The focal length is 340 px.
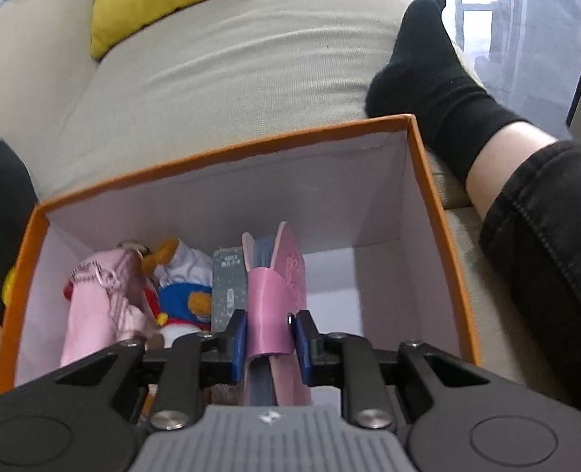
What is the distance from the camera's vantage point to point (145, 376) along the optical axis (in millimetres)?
82

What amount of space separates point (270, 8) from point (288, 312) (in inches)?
19.15

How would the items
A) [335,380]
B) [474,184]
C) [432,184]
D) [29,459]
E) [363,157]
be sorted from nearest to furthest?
[29,459]
[335,380]
[432,184]
[363,157]
[474,184]

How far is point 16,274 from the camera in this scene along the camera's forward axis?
0.151 metres

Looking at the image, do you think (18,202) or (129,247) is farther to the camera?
(18,202)

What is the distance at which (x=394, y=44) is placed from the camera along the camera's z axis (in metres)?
0.364

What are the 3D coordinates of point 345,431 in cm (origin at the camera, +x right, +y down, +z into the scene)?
(1.0, 3.3, 5.2)

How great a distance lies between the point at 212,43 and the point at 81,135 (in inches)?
9.11

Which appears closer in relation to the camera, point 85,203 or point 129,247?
point 85,203

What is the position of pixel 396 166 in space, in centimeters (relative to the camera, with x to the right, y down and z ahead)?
(5.3, -3.4, 16.6)

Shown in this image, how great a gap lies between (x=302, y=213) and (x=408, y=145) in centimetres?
7.2

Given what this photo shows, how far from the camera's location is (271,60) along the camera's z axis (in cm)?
37.4

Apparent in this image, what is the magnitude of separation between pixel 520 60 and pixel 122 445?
4.390ft

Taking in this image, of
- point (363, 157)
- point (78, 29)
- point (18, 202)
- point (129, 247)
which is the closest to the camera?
point (363, 157)

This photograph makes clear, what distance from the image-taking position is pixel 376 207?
0.196 metres

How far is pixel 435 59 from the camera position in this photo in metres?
0.288

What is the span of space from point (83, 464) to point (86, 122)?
0.542 metres

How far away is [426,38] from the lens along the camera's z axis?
302 mm

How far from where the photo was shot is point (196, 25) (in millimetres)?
484

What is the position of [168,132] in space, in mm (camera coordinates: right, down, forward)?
(-132, -114, 355)

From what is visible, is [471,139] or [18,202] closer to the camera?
[471,139]

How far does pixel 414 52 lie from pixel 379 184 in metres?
0.217

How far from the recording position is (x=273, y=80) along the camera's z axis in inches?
13.94
